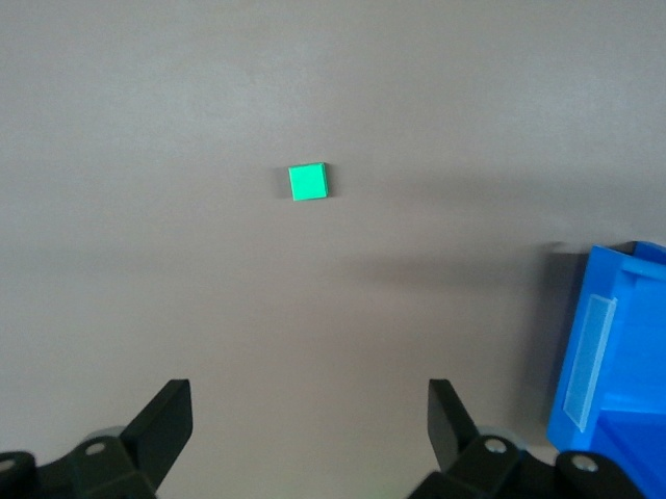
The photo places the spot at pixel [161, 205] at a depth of 46 centimetres.
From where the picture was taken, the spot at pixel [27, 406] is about 55 centimetres away.
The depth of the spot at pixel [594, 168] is 43 centimetres.
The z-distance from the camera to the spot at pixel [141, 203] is 46 centimetres.
